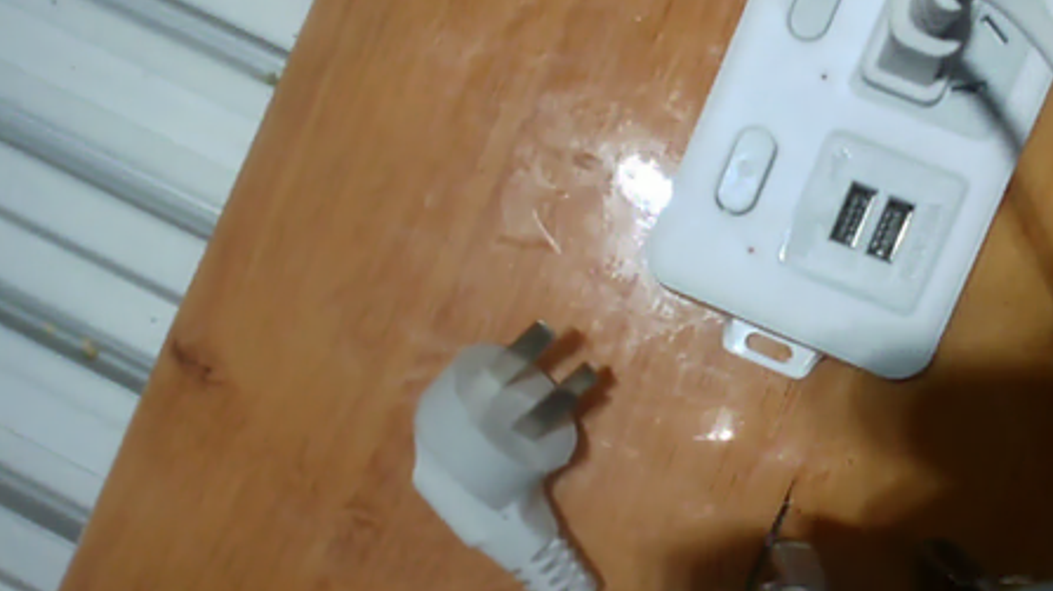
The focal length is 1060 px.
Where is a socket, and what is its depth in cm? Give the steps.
Location: (865, 187)
Opposite edges: (732, 40), (1016, 161)
Span in the image = √((1016 − 732)² + (161 − 40)²) = 309 px
Physical span ≈ 6.9 cm
Distance from the camera = focal length × physical span ÷ span in the image = 1060 × 6.9 ÷ 309 = 23.7 cm
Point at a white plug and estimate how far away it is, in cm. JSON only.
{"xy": [493, 427], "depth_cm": 24.4}
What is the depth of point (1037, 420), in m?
0.265
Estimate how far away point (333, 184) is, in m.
0.281
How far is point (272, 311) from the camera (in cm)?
28.3
